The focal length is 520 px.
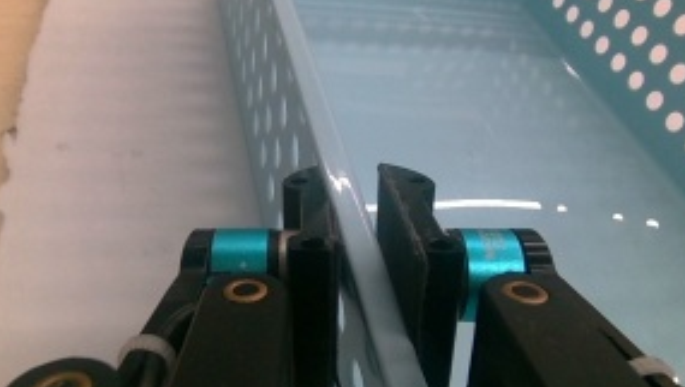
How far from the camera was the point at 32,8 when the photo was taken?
0.265 metres

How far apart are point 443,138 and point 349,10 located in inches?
4.04

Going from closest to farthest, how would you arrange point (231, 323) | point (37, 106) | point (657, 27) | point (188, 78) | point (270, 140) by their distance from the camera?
point (231, 323), point (270, 140), point (37, 106), point (188, 78), point (657, 27)

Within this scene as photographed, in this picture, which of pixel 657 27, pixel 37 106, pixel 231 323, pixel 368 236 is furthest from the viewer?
pixel 657 27

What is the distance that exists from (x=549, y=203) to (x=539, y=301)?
17.1 cm

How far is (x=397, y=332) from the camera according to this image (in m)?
0.078

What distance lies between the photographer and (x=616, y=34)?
0.937 feet

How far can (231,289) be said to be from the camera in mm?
73

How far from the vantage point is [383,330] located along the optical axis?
0.078 metres

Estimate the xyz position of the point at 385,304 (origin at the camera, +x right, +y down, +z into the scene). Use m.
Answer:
(0.007, 0.017, 0.081)

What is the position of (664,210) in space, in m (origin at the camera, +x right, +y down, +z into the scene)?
(0.145, 0.008, 0.244)

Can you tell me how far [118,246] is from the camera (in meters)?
0.170

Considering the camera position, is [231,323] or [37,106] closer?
[231,323]

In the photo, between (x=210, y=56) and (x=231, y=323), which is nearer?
(x=231, y=323)

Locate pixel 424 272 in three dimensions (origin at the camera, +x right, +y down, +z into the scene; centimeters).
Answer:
(1.2, 1.2, 7.7)

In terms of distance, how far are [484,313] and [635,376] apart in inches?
0.80

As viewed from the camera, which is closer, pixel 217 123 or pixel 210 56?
pixel 217 123

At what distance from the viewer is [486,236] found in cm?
8.7

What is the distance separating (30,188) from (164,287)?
6.3cm

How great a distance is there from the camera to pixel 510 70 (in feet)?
0.965

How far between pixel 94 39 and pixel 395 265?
0.211m

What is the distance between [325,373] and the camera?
0.278ft

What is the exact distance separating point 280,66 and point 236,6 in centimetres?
8.9
